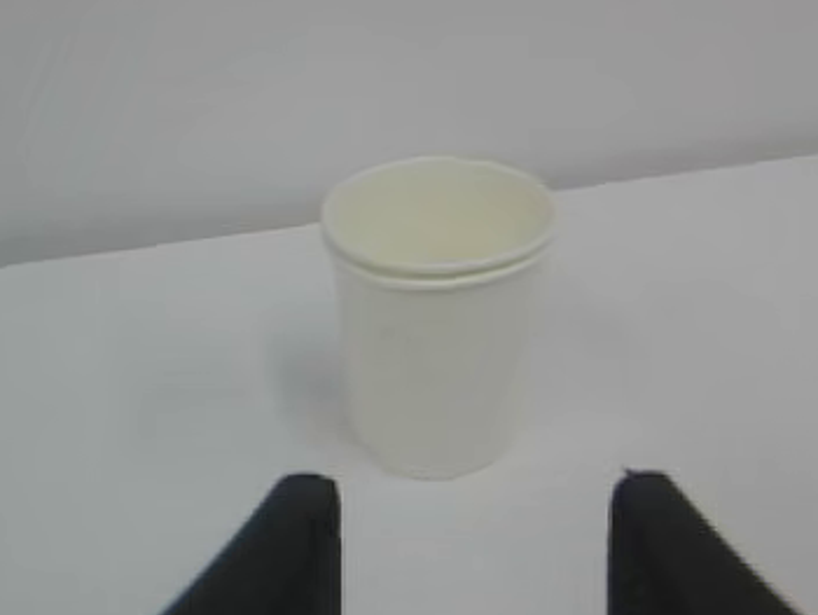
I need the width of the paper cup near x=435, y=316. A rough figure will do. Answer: 2 inches
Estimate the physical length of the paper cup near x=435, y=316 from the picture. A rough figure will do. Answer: 4 inches
